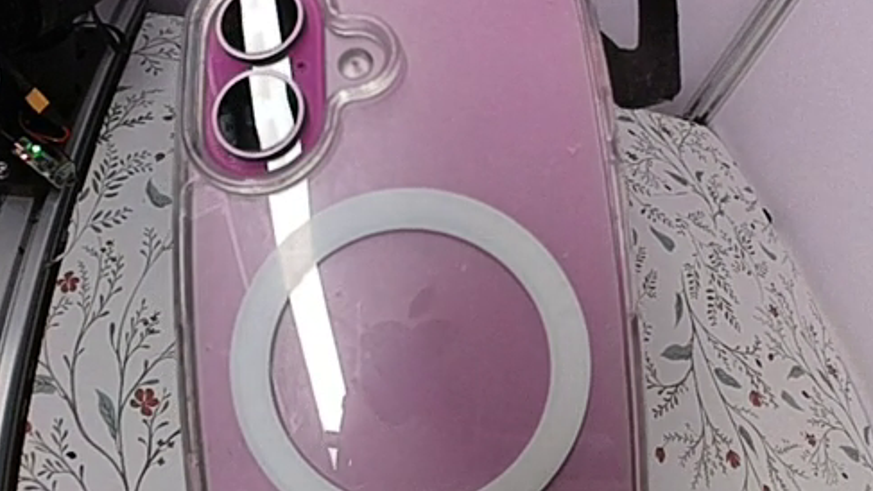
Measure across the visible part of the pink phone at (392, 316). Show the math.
True size: about 7.2 cm
Endpoints: (182, 330), (627, 301)
Size in pixels = sqrt((627 - 182)^2 + (330 - 301)^2) = 446 px
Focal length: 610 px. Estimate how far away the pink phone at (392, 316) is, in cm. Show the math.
Depth = focal length * true size / size in pixels = 610 * 7.2 / 446 = 9.8 cm
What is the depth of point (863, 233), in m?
0.547
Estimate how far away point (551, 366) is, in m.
0.091
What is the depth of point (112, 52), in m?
0.459
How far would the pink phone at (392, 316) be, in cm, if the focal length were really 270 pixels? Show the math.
Depth = focal length * true size / size in pixels = 270 * 7.2 / 446 = 4.4 cm
